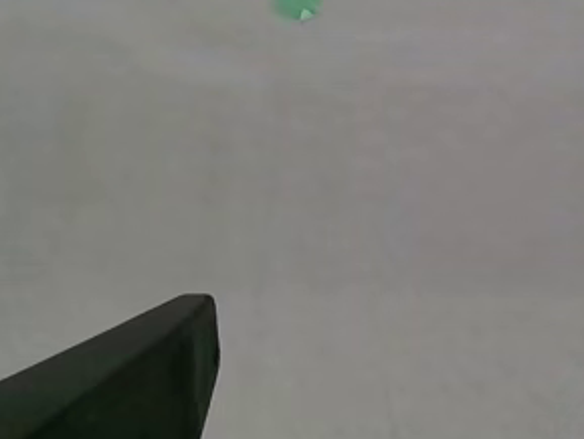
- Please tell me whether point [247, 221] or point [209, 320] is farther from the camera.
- That's point [247, 221].
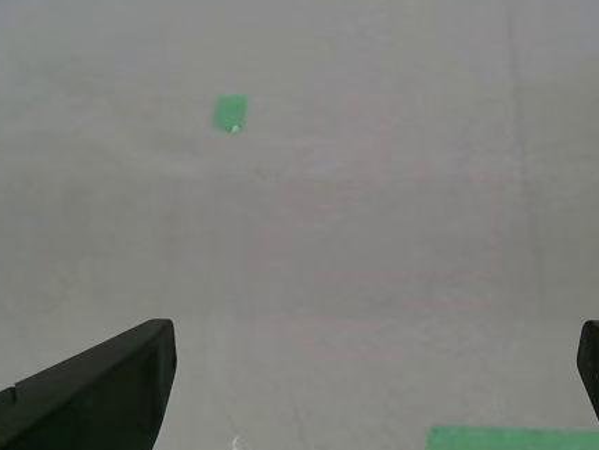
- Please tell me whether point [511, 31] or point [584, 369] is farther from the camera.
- That's point [511, 31].
